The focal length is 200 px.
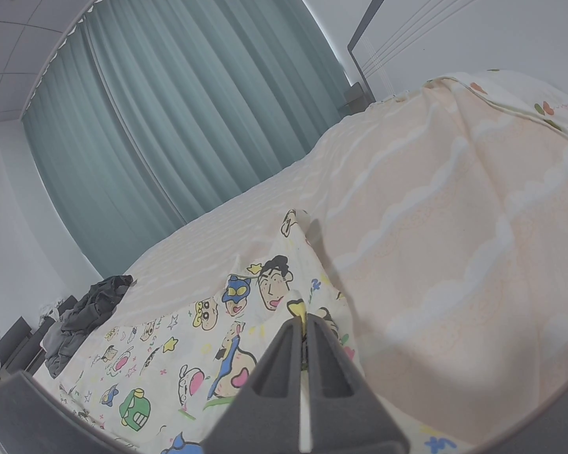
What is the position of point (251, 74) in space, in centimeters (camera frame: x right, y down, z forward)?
(-24.3, -106.8, 121.5)

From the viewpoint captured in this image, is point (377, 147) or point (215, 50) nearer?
point (377, 147)

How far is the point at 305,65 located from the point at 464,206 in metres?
1.556

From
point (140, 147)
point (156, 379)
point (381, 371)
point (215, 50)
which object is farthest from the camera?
point (140, 147)

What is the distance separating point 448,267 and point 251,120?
5.011ft

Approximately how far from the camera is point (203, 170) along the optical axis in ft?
4.975

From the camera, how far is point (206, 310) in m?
0.233

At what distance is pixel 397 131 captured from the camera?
0.202m

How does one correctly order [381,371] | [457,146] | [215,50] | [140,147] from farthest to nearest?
[140,147]
[215,50]
[457,146]
[381,371]

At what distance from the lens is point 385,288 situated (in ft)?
0.408

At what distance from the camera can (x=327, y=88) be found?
1.256m

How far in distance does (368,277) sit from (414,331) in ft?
0.181

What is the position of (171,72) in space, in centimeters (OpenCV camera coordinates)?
(-87.2, -114.3, 118.0)

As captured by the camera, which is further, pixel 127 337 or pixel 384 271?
pixel 127 337

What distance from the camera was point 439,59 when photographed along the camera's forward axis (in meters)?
0.350

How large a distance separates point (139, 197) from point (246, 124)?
3.782 ft

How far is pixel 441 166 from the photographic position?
13.4 cm

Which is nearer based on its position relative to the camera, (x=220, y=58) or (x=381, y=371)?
(x=381, y=371)

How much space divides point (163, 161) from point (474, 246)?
185.0 cm

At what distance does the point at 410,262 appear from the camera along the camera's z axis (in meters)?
0.117

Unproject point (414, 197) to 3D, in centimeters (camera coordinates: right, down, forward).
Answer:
(10.4, -2.3, 14.2)

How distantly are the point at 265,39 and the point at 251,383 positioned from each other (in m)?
1.722

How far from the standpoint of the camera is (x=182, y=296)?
357mm
